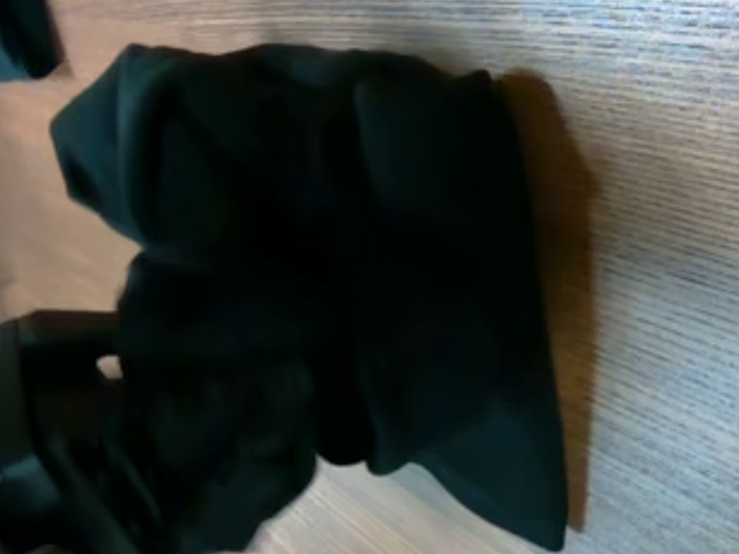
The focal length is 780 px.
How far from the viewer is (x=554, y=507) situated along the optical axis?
258mm

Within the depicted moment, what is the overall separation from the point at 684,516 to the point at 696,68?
0.424ft

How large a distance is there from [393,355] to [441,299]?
0.02m

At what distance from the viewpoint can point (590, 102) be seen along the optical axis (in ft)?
0.64

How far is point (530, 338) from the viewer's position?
234 mm

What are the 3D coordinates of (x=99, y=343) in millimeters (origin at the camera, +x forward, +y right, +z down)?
(251, -81, 21)

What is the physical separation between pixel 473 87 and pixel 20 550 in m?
0.17

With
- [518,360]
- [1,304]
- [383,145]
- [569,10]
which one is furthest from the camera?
[1,304]

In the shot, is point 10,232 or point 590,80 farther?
point 10,232

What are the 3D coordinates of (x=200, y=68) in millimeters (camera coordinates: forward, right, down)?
(247, -50, -63)

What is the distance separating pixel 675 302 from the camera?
0.19m

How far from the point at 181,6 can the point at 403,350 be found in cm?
20.0

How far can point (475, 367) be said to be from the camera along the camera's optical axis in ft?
0.78

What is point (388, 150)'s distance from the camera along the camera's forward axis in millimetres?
213

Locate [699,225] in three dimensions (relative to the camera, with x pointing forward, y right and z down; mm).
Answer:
(181, 80, -13)

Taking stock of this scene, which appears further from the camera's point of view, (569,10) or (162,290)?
(162,290)

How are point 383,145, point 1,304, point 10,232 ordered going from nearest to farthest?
point 383,145 < point 10,232 < point 1,304

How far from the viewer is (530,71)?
20.7 cm

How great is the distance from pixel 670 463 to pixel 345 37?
6.75 inches

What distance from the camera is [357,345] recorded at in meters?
0.24

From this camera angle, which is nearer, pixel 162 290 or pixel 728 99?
pixel 728 99

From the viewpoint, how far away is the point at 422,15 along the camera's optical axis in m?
0.23

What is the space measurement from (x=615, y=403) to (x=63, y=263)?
1.781 ft
